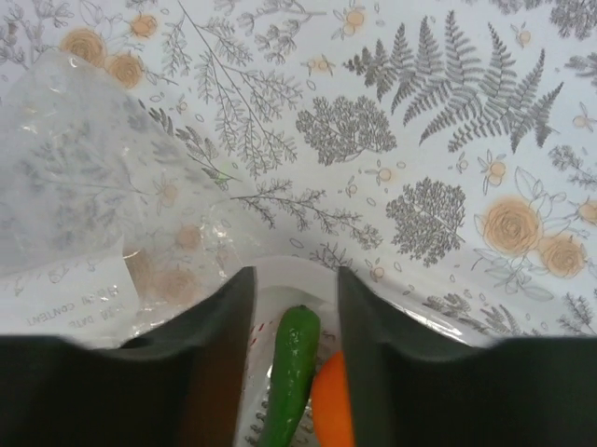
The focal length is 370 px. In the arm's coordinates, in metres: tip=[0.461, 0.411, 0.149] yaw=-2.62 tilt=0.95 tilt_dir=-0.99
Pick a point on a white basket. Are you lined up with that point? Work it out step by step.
White basket: at (291, 281)
Where the gripper would land if it went straight down: (311, 266)
Error right in the image ≈ -0.015 m
Error up in the image ≈ -0.011 m
Image right, in the arm's axes = (cos(yaw), sin(yaw)) = (cos(-2.62), sin(-2.62)) = (-0.867, -0.498)
Image up, in the arm's axes = (-sin(yaw), cos(yaw)) = (0.498, -0.867)
Move = error right × image right + error up × image up = -0.015 × (-0.867, -0.498) + (-0.011) × (0.498, -0.867) = (0.008, 0.017) m
Goal = tip + move = (0.461, 0.411) + (0.008, 0.017) = (0.469, 0.428) m
Distance to move = √(0.008² + 0.017²) = 0.019 m
Lined up (within 0.02 m)? 0.019 < 0.02, so yes
